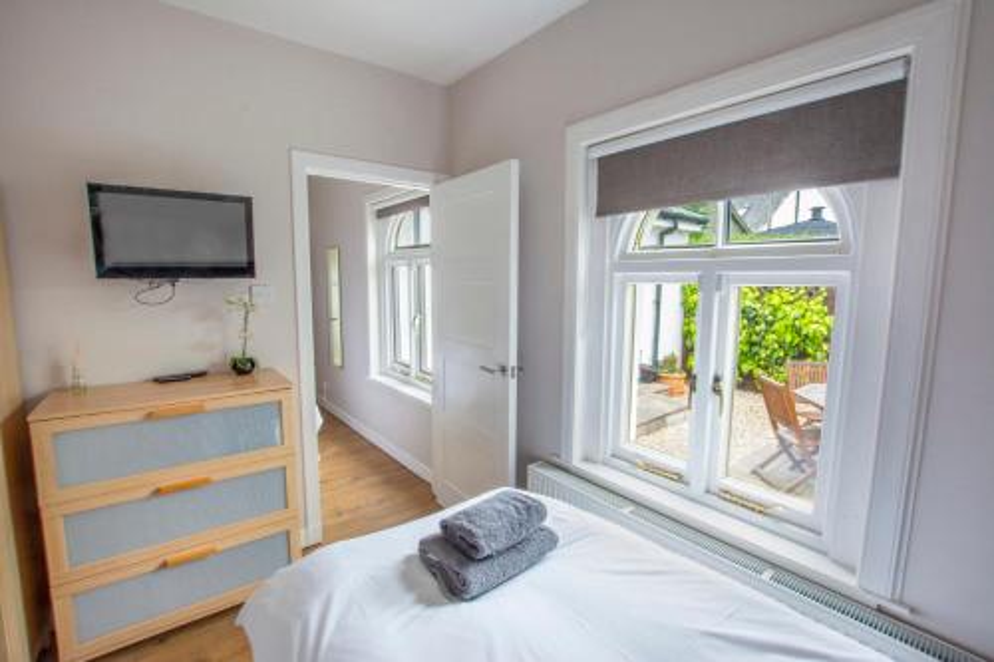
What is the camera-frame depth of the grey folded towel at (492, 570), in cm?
114.1
